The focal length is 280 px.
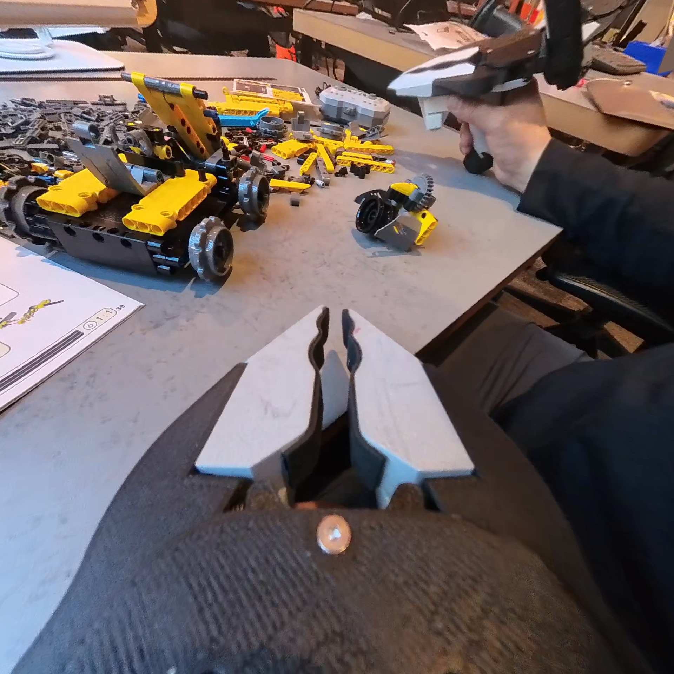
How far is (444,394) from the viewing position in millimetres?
83

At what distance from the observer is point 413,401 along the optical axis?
8.1 cm

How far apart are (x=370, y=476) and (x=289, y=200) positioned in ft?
0.881

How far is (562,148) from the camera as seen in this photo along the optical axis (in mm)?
308

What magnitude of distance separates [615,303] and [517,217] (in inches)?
5.65

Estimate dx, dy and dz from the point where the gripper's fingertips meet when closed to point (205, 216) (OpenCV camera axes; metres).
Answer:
(-0.094, -0.071, 0.050)

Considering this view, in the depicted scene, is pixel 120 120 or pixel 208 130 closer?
pixel 208 130

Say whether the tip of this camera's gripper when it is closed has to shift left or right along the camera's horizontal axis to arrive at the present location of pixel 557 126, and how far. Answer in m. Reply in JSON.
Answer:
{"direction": "right", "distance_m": 0.322}

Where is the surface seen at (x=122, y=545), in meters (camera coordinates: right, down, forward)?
(-0.039, 0.038, 0.052)

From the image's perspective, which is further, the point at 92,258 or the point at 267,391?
the point at 92,258

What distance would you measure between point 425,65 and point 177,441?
45.6cm

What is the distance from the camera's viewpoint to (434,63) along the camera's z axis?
329 mm

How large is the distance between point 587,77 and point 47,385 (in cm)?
106.2

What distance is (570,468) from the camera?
15.4 centimetres

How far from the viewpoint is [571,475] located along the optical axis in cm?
15.2

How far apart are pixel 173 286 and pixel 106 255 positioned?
4.0 centimetres

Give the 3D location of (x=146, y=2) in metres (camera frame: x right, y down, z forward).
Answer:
(-0.289, -0.508, 0.430)

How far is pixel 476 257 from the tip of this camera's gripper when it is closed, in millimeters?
180

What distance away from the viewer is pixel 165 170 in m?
0.192

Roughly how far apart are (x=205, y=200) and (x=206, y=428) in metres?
0.200

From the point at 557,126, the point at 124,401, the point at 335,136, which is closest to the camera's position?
the point at 124,401

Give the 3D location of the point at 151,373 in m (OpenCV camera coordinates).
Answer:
(-0.096, 0.019, 0.146)

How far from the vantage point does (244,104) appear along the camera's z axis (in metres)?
0.377

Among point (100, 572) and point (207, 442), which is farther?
point (207, 442)

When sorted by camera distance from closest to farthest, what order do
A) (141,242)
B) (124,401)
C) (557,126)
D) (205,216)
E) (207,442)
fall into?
(207,442) < (124,401) < (141,242) < (205,216) < (557,126)

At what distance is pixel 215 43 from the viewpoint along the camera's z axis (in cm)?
169.2

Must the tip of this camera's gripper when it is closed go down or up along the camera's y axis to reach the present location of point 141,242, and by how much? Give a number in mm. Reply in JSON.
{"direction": "up", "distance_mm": 39}
